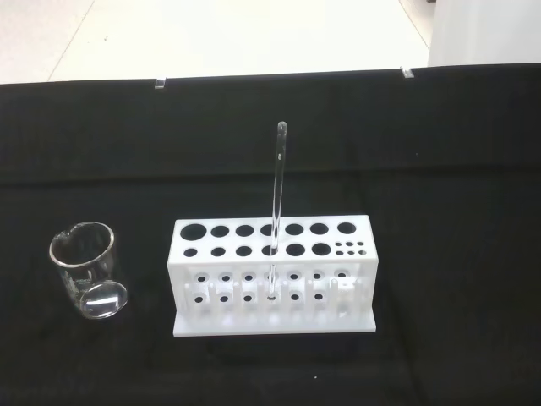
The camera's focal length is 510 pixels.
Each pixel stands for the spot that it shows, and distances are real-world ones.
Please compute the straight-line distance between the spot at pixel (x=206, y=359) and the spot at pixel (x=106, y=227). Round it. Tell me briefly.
~0.19m
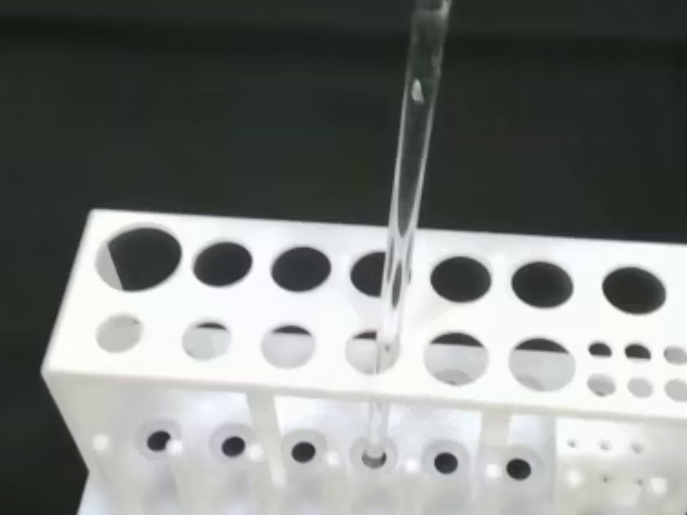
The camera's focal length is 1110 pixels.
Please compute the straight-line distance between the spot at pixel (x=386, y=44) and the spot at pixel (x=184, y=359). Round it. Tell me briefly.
~0.27m
